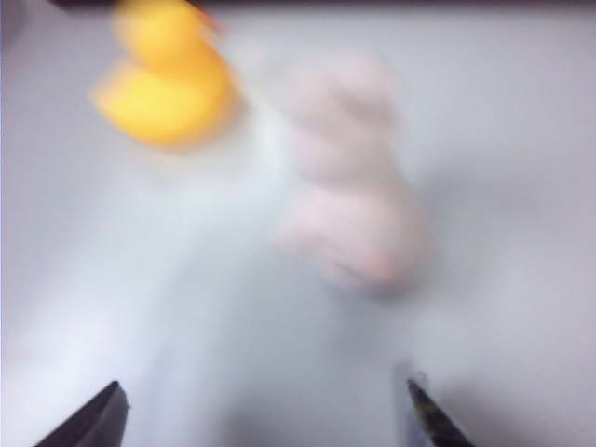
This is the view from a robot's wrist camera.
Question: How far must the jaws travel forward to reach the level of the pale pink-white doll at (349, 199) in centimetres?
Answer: Only counting the approach direction, the pale pink-white doll at (349, 199) is forward of the fingertip plane by 2.8 centimetres.

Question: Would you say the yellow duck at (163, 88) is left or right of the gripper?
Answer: With respect to the fingers, the yellow duck at (163, 88) is located on the left.

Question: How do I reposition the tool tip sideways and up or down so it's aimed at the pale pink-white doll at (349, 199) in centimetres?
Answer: To point right at the pale pink-white doll at (349, 199), I need to shift 2.0 centimetres to the right and 3.3 centimetres up.

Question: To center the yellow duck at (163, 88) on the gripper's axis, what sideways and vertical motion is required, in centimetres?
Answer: The in-plane displacement from the gripper axis to the yellow duck at (163, 88) amounts to 4.4 centimetres to the left and 4.2 centimetres up.

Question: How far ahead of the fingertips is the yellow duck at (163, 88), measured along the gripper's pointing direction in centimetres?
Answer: In the gripper's forward direction, the gap from the tips to the yellow duck at (163, 88) measures 9.3 centimetres.

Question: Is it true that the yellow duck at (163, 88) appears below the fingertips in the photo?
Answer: No.

